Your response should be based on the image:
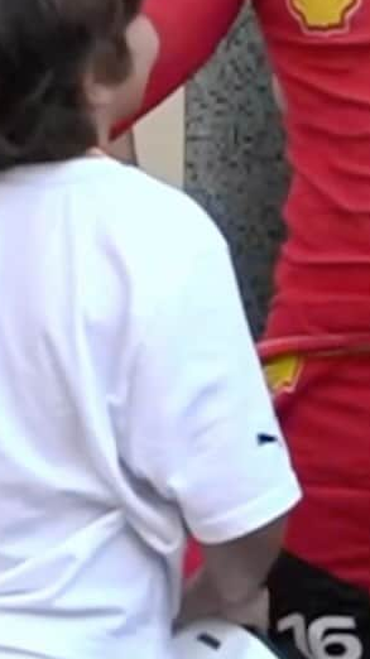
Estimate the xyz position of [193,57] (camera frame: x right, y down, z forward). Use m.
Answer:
(0.01, -0.32, 2.32)

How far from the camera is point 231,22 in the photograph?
2320 millimetres

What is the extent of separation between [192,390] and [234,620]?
32 centimetres

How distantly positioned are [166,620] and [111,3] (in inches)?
23.7

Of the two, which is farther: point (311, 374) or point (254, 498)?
point (311, 374)

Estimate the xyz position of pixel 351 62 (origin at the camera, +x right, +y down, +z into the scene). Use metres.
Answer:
(0.19, -0.30, 2.20)

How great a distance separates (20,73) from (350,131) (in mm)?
489

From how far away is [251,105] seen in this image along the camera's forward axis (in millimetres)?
5431

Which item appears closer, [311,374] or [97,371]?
[97,371]

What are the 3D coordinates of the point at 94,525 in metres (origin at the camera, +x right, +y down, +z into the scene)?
(-0.08, 0.18, 1.88)

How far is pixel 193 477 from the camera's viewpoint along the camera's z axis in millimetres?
1847

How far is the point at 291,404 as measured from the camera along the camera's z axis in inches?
90.5

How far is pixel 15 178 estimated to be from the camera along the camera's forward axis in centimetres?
190

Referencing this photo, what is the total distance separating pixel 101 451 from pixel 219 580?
0.76 feet

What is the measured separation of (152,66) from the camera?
2.13 m

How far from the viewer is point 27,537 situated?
6.16 feet

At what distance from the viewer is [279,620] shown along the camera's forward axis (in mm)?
2263

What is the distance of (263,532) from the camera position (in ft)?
6.29

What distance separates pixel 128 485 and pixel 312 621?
17.0 inches

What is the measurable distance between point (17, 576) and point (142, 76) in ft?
1.66
